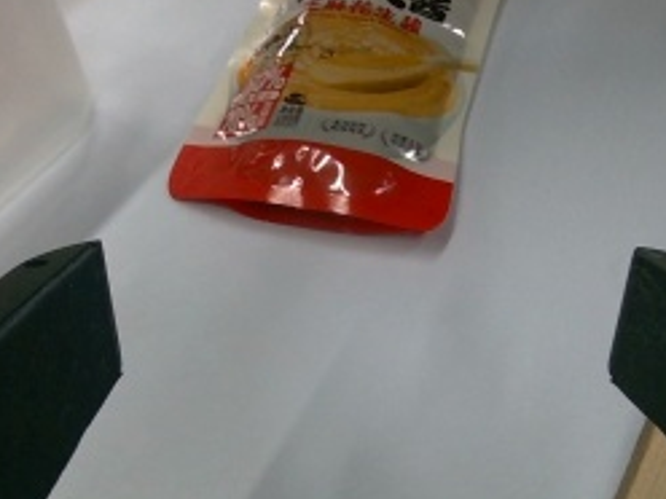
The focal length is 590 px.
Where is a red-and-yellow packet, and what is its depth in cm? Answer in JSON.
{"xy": [323, 143], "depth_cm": 17.8}
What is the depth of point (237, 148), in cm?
18.8
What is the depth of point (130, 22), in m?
0.25
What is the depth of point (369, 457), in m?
0.14
